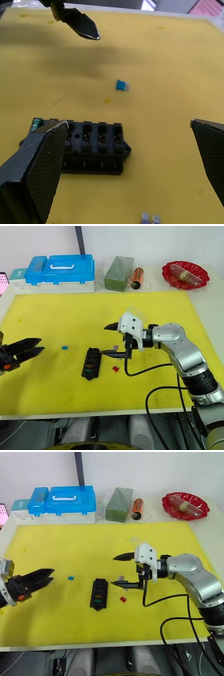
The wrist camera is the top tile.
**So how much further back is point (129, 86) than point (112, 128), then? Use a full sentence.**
Subtracting the depth of point (112, 128) from that of point (129, 86) gives 3.6 inches.

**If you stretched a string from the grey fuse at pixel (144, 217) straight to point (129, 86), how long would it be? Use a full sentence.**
Point (129, 86) lies at a distance from the grey fuse at pixel (144, 217) of about 6.8 inches.

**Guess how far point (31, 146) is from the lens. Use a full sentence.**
Relative to the camera, point (31, 146) sits at a depth of 2.7 inches.

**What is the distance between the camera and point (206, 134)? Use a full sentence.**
From where the picture was taken, point (206, 134) is about 3.4 inches away.

